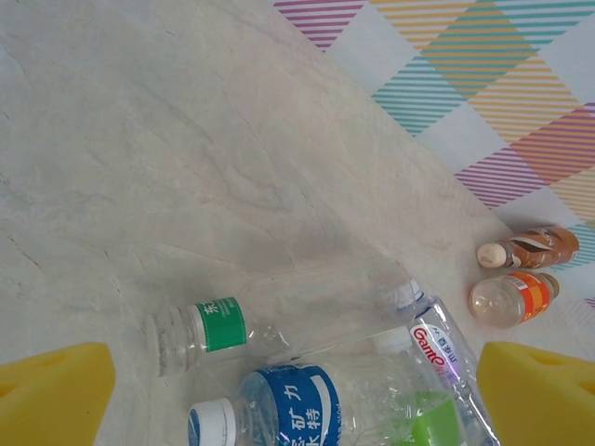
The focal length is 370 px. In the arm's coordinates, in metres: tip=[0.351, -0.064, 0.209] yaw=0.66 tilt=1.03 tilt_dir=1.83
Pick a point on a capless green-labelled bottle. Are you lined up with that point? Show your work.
Capless green-labelled bottle: at (279, 316)
Where the gripper would land if it went straight down: (134, 387)
Offset right in the image ≈ 0.107 m
Offset up in the image ≈ 0.056 m
Image right, in the arm's axes = (cos(yaw), sin(yaw)) = (cos(0.66), sin(0.66)) = (0.790, 0.613)
Image up, in the arm's axes = (-sin(yaw), cos(yaw)) = (-0.613, 0.790)
Move = offset right × image right + offset up × image up = 0.107 × (0.790, 0.613) + 0.056 × (-0.613, 0.790) = (0.050, 0.110) m
Goal = tip + move = (0.351, -0.064) + (0.050, 0.110) = (0.401, 0.046) m
Distance to move = √(0.050² + 0.110²) = 0.121 m
Lined up (within 0.02 m)? 0.121 ≥ 0.02, so no
